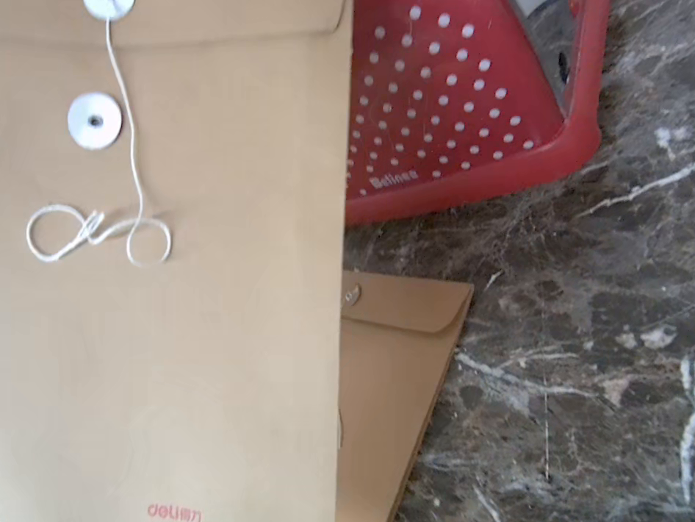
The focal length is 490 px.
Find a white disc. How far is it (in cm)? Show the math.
Position in the image: (95, 114)
Opposite edges: (94, 93), (94, 149)
Apparent span = 149 - 93 = 56 px
Physical span ≈ 2.2 cm
Distance = focal length · physical span / apparent span = 490 · 2.2 / 56 = 19.2 cm
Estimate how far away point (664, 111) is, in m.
0.334
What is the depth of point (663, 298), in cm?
28.7
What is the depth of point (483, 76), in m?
0.304
